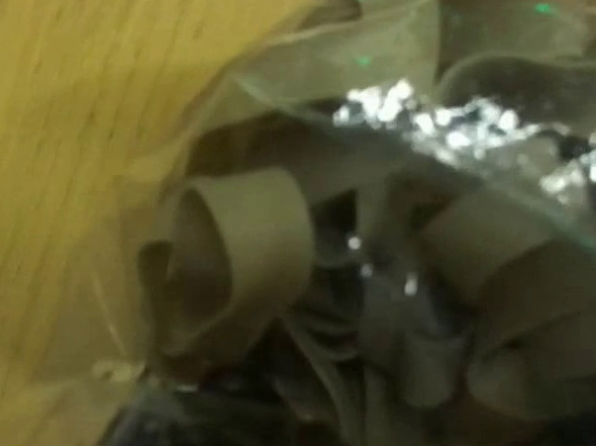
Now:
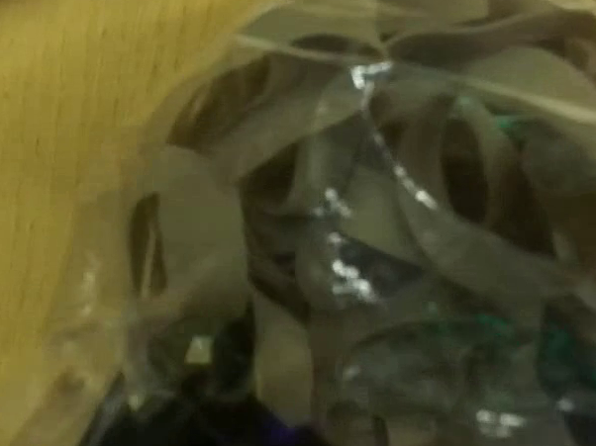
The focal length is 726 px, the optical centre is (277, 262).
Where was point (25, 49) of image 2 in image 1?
out of view
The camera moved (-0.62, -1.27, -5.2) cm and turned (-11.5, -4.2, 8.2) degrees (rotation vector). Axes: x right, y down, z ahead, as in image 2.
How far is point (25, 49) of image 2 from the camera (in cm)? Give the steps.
Same point in image 1: out of view, so can't triangulate
Depth by eye ≈ 28.0 cm
